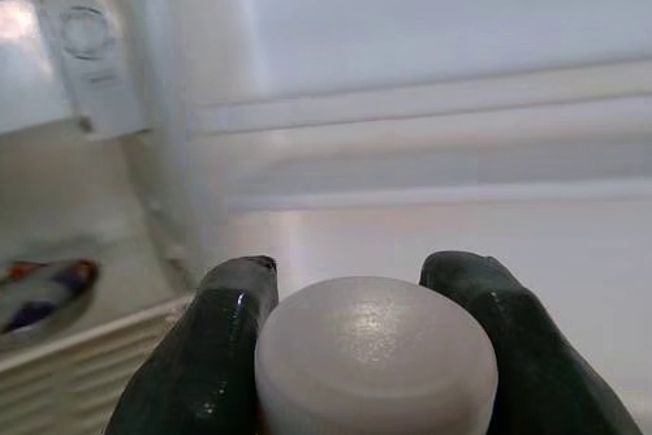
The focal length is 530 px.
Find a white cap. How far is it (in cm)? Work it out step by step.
Pixel: (376, 370)
Edge pixels: (262, 408), (491, 408)
Span in pixels = 491 - 262 = 229 px
Actual span: about 2.6 cm
Depth = focal length * actual span / span in pixels = 530 * 2.6 / 229 = 6.0 cm
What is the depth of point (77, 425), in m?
0.618
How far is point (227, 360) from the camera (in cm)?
6.3
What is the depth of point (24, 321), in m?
0.500
